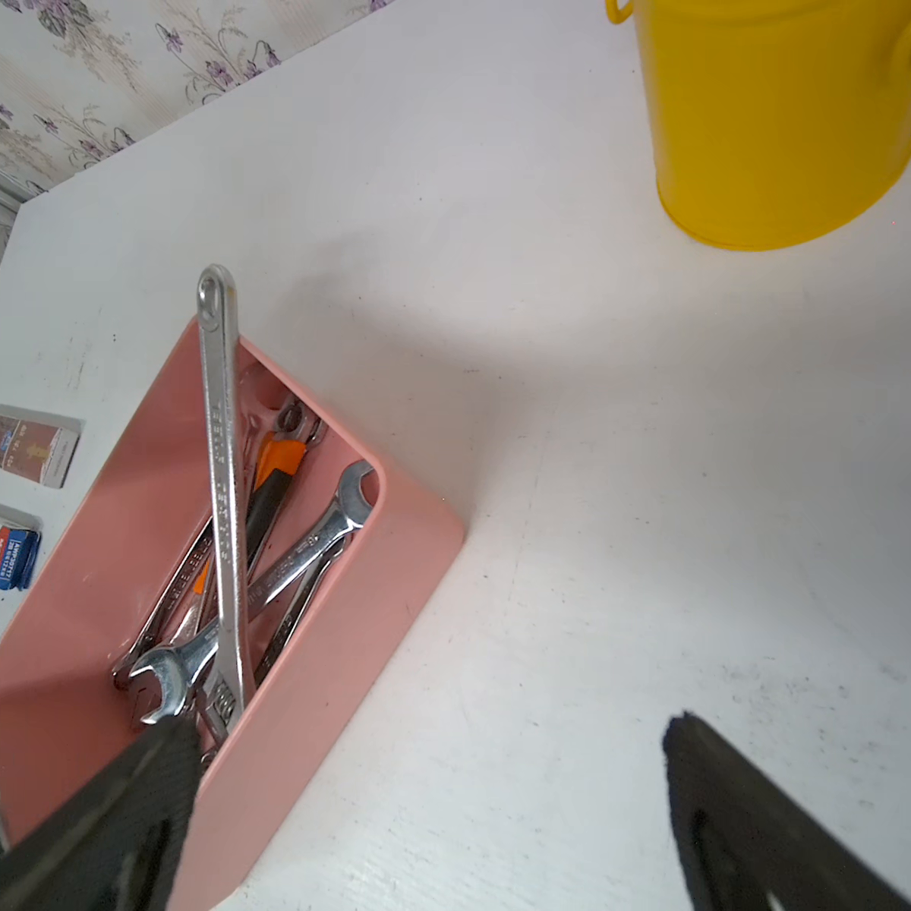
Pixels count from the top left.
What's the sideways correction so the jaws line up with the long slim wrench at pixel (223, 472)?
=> Best guess: 9.3 cm to the left.
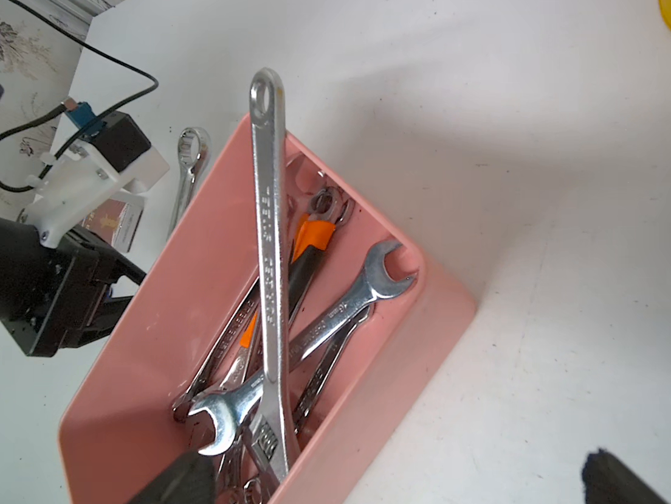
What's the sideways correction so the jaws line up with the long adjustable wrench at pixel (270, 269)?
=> Best guess: 6.4 cm to the left.
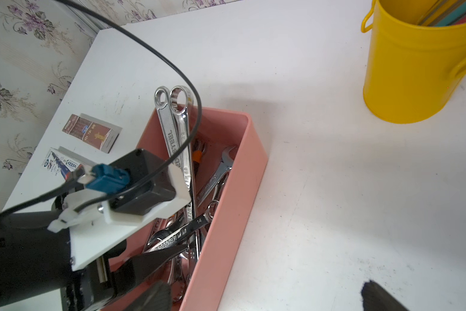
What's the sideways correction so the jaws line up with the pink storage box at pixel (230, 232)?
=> Best guess: 3.5 cm to the left.
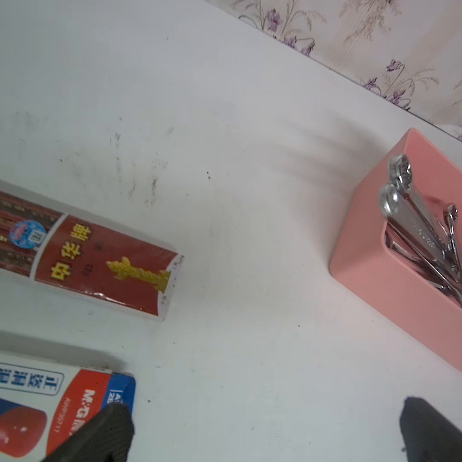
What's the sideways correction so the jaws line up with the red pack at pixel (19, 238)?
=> Best guess: 17.1 cm to the left.
